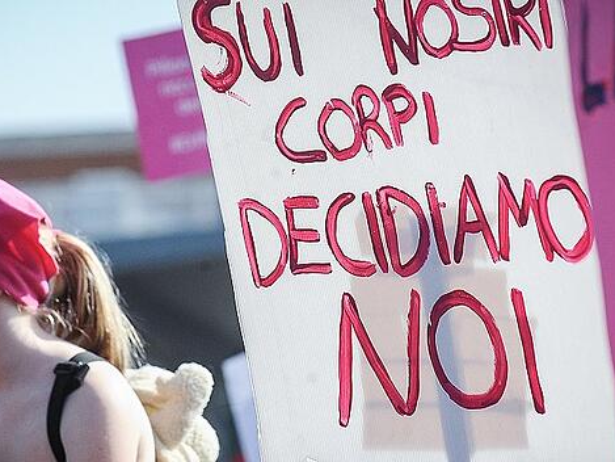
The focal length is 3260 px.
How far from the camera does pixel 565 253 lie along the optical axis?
485cm

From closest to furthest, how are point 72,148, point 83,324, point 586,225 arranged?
point 586,225 → point 83,324 → point 72,148

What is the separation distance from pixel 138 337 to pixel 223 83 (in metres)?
1.27

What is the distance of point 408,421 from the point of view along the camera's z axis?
204 inches

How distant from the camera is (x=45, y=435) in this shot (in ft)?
18.8

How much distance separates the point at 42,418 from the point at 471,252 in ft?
3.38

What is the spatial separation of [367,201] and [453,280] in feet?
0.65

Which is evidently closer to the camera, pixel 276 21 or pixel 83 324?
pixel 276 21

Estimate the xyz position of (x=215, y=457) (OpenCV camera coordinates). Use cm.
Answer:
(-18, 44, 634)

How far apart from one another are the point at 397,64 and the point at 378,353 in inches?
18.3

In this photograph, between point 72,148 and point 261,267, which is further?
point 72,148

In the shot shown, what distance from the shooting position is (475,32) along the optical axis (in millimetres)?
5022

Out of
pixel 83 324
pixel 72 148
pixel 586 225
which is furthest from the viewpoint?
pixel 72 148

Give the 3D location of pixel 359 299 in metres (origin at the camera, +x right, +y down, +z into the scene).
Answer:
(0.08, 0.11, 5.26)

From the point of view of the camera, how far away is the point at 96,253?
658 centimetres

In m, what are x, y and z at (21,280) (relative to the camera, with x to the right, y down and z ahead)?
(-0.53, 0.09, 6.05)

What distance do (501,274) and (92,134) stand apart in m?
53.1

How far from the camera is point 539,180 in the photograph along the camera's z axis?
4.88m

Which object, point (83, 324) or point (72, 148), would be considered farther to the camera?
point (72, 148)

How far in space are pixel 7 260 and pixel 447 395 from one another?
120 centimetres

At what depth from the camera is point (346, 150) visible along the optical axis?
5.25m

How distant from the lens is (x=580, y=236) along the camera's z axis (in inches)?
190

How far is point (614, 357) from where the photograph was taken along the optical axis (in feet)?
15.4
